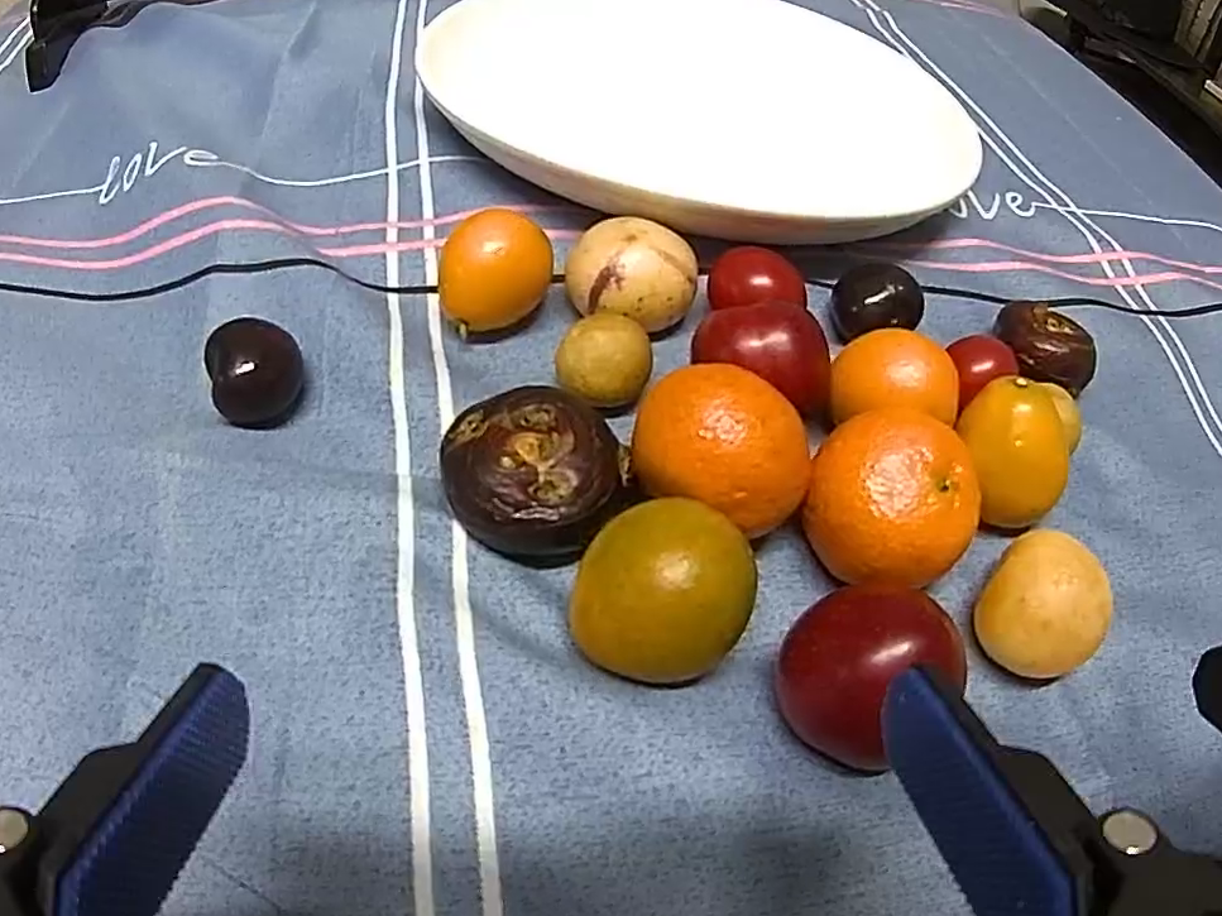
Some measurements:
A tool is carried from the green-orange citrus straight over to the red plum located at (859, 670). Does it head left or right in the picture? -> right
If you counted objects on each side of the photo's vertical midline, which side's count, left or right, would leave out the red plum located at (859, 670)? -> left
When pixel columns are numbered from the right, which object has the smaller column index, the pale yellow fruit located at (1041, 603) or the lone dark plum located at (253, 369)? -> the pale yellow fruit
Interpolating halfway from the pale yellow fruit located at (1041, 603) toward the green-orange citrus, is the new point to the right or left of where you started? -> left
